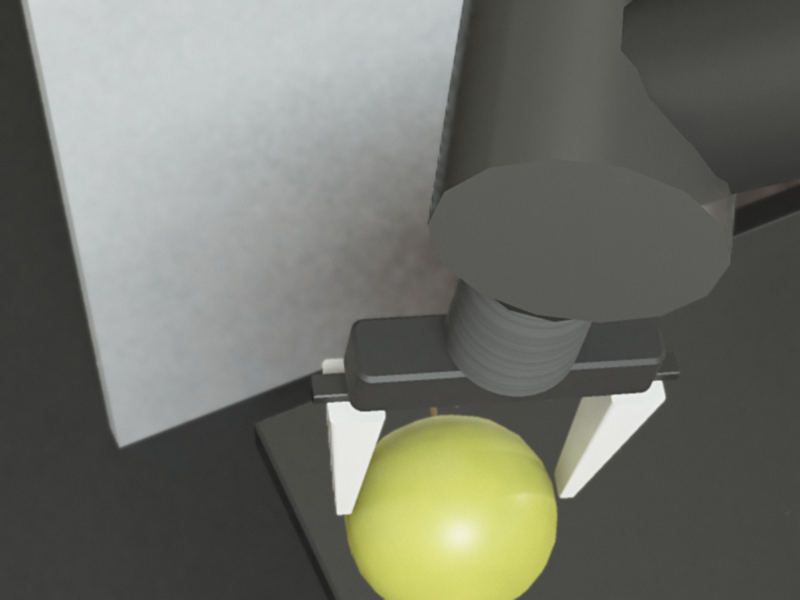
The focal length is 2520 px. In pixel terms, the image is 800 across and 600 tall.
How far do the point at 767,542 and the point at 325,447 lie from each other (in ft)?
0.750

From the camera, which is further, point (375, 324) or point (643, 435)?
point (643, 435)

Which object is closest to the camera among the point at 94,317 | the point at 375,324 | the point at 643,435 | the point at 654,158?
the point at 654,158

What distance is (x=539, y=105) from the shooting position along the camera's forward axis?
2.301 ft

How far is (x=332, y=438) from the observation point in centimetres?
90.0

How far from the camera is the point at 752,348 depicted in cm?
131.9

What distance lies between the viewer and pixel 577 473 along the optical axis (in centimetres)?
96.6

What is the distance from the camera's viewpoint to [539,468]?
3.217 feet

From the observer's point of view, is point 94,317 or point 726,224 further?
point 94,317

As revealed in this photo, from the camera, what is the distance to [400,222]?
73.26 inches

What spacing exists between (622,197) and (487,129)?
0.043 m

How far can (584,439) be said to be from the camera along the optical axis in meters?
0.947

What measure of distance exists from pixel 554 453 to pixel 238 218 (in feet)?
1.734

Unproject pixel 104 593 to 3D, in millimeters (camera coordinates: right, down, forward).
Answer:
(-223, 222, 1900)

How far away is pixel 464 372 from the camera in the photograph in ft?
2.825

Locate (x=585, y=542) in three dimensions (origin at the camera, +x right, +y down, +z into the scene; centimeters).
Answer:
(9.3, 12.2, 126.2)

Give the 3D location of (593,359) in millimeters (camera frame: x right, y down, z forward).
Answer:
(67, 21, 876)

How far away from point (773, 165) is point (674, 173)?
0.096ft

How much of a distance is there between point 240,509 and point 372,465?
97.2cm

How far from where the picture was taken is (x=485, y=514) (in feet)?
3.130

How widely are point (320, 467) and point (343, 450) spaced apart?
375 mm

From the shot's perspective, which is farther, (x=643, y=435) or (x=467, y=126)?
(x=643, y=435)

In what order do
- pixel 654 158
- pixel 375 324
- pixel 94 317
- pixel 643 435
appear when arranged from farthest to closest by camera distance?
pixel 94 317
pixel 643 435
pixel 375 324
pixel 654 158
